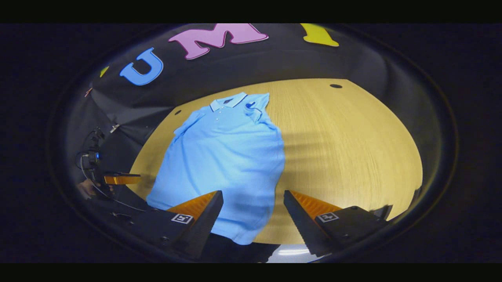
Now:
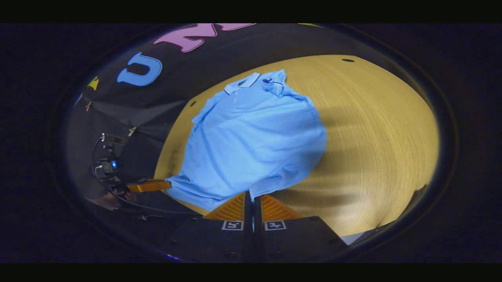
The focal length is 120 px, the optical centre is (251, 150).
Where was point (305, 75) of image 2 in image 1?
[285, 102]
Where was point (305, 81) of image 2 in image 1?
[282, 109]
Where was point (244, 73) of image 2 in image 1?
[233, 90]
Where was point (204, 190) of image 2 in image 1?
[176, 197]
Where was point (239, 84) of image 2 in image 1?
[225, 102]
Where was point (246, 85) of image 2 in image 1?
[231, 105]
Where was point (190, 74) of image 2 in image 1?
[183, 82]
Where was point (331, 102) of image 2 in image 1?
[300, 133]
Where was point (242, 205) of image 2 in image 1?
moved
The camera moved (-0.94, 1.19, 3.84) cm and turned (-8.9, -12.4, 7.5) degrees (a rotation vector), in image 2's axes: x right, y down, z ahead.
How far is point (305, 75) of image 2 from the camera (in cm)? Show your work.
Match in image 1: (285, 102)
Lens distortion: too large to triangulate
Depth by eye ~ 25.7 cm
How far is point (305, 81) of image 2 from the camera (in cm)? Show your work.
Match in image 1: (282, 109)
Lens distortion: too large to triangulate
Depth by eye ~ 24.9 cm
